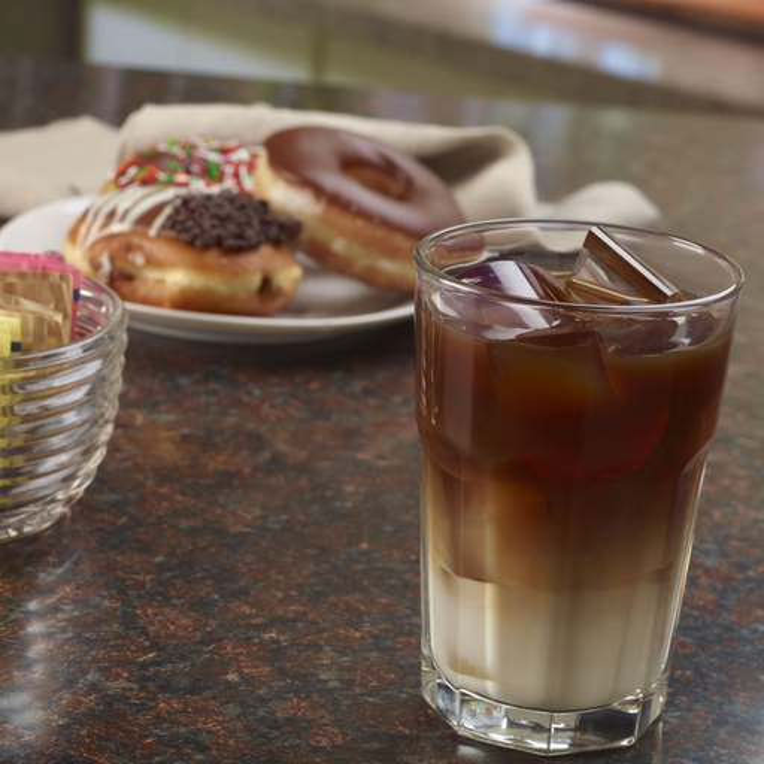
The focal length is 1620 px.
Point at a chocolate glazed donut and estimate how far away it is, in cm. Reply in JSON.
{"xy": [355, 202], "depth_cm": 69.5}
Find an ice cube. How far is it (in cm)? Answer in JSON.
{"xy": [508, 279], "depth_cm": 41.4}
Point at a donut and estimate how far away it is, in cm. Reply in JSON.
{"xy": [187, 232], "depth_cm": 65.3}
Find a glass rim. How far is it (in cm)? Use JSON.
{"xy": [560, 305], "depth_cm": 39.6}
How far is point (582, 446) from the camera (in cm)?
40.6
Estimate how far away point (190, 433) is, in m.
0.574
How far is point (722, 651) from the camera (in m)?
0.473
